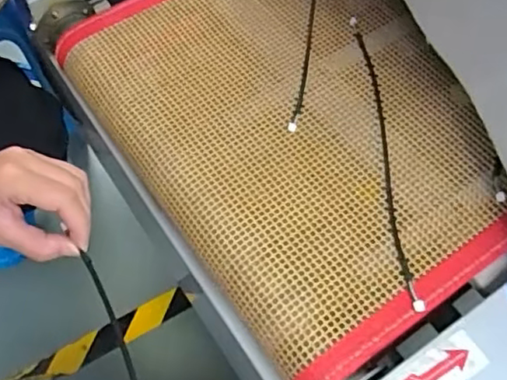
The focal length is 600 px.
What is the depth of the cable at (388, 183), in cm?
48.5
